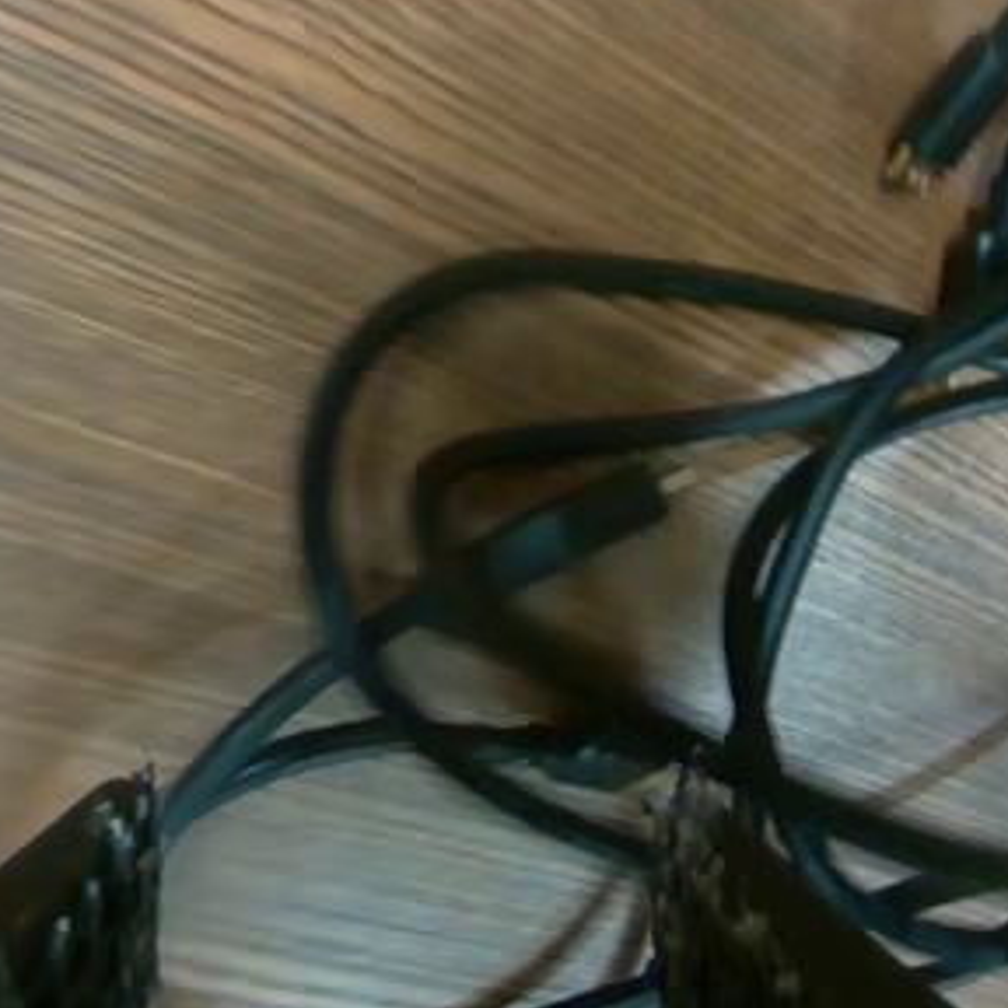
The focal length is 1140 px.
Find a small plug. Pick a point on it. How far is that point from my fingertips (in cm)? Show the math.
Where the fingertips would meet: pixel (408, 846), depth ~ 9.5 cm
Small plug: pixel (964, 96), depth ~ 19.8 cm
Ahead = object depth - fingertip depth = 19.8 - 9.5 = 10.3 cm
Right of the fingertips ~ 9.6 cm
Down from the fingertips ~ -9.5 cm
Straight-line distance = sqrt(ahead**2 + right**2 + down**2) = sqrt(10.3**2 + 9.6**2 + (-9.5)**2) = 17.0 cm
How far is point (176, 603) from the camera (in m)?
0.18
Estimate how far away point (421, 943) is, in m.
0.21
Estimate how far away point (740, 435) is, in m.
0.20
